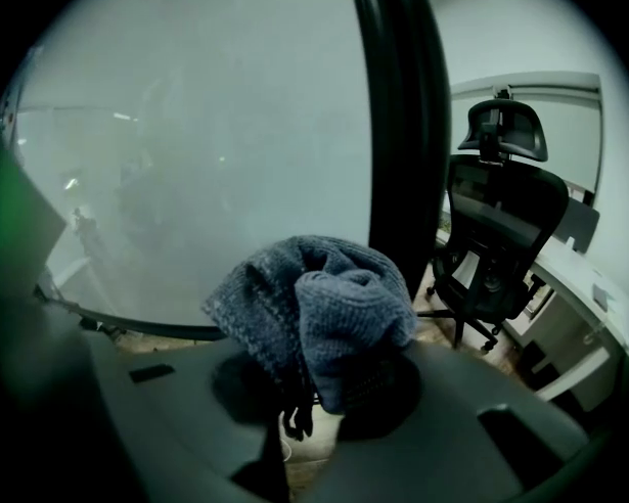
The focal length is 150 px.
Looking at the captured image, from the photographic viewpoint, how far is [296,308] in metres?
0.073

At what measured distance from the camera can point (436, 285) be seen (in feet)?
2.263

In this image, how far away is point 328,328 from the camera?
6.3 centimetres

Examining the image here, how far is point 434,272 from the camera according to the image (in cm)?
73.1

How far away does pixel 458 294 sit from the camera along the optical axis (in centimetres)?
55.4

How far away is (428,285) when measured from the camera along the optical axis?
116.8 centimetres
